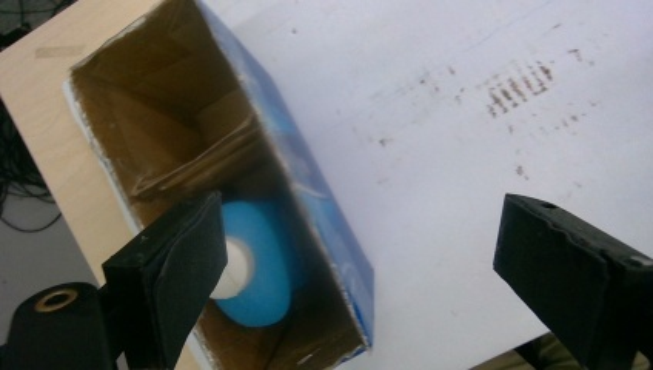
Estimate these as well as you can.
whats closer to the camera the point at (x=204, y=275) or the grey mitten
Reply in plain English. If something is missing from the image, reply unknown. unknown
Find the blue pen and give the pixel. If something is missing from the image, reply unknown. unknown
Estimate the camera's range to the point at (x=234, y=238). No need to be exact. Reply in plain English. The point at (x=234, y=238) sits about 190mm away.
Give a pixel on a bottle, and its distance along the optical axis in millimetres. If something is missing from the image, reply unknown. (x=267, y=265), 202mm
